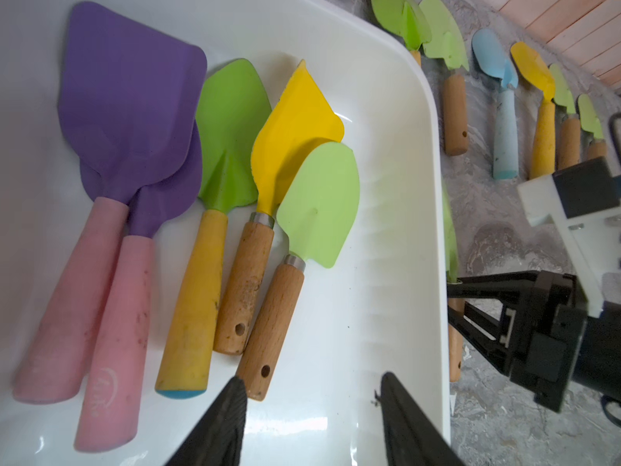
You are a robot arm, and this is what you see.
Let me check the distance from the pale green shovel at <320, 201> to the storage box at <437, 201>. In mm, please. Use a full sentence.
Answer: The distance separating the pale green shovel at <320, 201> and the storage box at <437, 201> is roughly 83 mm.
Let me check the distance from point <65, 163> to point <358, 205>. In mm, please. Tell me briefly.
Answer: The distance separating point <65, 163> and point <358, 205> is roughly 196 mm.
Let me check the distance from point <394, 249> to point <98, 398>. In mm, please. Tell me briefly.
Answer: The distance separating point <394, 249> and point <98, 398> is roughly 195 mm.
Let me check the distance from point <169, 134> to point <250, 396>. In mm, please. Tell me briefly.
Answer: The distance separating point <169, 134> and point <250, 396> is roughly 158 mm.
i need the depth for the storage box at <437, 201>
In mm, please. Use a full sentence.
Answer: The range from the camera to the storage box at <437, 201> is 180 mm.
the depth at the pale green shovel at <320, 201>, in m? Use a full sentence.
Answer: Along the camera's viewing axis, the pale green shovel at <320, 201> is 0.198 m out.
